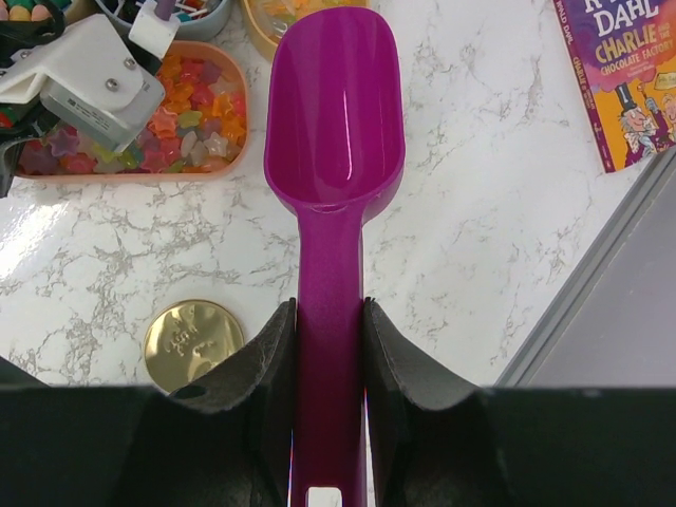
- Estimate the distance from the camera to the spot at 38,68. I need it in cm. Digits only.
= 19.1
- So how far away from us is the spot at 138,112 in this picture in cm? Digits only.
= 20.6
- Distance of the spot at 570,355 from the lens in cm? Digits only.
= 44.8
